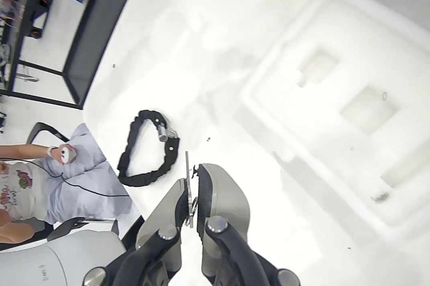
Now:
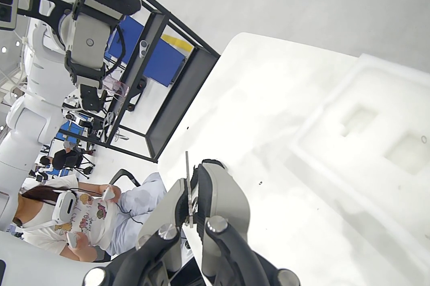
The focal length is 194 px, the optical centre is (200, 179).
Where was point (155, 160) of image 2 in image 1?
[80, 107]
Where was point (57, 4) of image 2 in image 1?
out of view
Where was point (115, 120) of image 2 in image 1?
[13, 56]
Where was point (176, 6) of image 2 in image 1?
out of view
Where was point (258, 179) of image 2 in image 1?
[206, 135]
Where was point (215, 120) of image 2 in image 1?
[148, 56]
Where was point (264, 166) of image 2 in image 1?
[211, 119]
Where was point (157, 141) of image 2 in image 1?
[79, 81]
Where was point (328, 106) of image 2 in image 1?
[285, 46]
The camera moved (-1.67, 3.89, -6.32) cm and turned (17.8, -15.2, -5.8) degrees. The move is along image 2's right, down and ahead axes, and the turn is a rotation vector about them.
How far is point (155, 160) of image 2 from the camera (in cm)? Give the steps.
In image 1: (80, 107)
Lens distortion: small
Without the rotation = (80, 107) rotated by (-17.8, 15.2, 5.8) degrees = (151, 167)
Parallax in y = 167 - 160 = 7 px, too small to triangulate
Depth by eye: about 129.5 cm
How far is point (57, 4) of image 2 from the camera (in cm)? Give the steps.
In image 1: out of view, so can't triangulate
Depth by eye: about 23.5 cm
